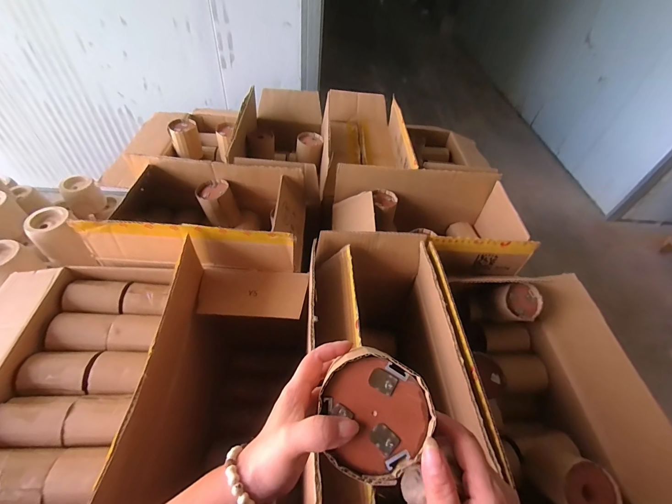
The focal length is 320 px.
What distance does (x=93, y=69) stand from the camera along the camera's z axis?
4.332 feet

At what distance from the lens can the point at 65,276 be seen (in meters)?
0.696

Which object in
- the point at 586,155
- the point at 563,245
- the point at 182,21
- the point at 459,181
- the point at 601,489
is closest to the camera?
the point at 601,489

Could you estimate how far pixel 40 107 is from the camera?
1.433 m

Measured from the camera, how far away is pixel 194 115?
1197mm

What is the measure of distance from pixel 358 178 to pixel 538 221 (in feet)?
5.481

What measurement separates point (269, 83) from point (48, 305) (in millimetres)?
1138

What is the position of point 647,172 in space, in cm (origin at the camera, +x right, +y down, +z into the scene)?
(172.2, -43.9, 176.3)

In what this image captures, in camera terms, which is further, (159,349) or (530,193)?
(530,193)

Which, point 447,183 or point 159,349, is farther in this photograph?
point 447,183

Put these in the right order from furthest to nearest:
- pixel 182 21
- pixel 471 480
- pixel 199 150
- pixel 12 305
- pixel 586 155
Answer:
1. pixel 586 155
2. pixel 182 21
3. pixel 199 150
4. pixel 12 305
5. pixel 471 480

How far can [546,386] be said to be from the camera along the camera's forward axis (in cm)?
69.0

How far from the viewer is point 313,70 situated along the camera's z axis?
1.334 m

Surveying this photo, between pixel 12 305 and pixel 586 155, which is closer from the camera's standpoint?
pixel 12 305

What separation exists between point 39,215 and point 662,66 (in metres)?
2.995

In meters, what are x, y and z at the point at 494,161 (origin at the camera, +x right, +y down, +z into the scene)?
(1.213, -0.687, 2.437)

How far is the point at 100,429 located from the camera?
1.829ft

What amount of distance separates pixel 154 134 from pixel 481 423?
1.242 meters

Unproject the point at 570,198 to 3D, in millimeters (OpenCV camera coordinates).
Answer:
(1594, -365, 2165)

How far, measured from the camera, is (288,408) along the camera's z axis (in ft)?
0.843

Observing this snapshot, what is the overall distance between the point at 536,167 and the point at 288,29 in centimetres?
203.5

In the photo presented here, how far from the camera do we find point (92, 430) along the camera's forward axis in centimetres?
55.4

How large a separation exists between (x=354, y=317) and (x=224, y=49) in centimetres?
126.2
